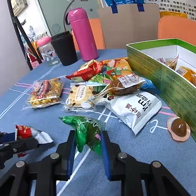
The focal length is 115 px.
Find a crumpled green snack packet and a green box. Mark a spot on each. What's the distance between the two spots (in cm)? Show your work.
Crumpled green snack packet: at (86, 132), depth ≈ 11.4 cm
Green box: at (178, 97), depth ≈ 13.3 cm
Gap across the image ≈ 14.5 cm
Depth gap = 13.3 - 11.4 = 1.9 cm
Straight-line distance = √(gap across the image² + depth gap²) = √(14.5² + 1.9²) = 14.6 cm
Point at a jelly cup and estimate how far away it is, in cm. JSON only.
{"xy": [178, 128], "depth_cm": 12.3}
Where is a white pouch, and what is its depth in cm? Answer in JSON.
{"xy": [137, 107], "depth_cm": 15.2}
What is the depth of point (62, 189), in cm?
12.0
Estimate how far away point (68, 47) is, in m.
0.37
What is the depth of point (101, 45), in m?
0.79
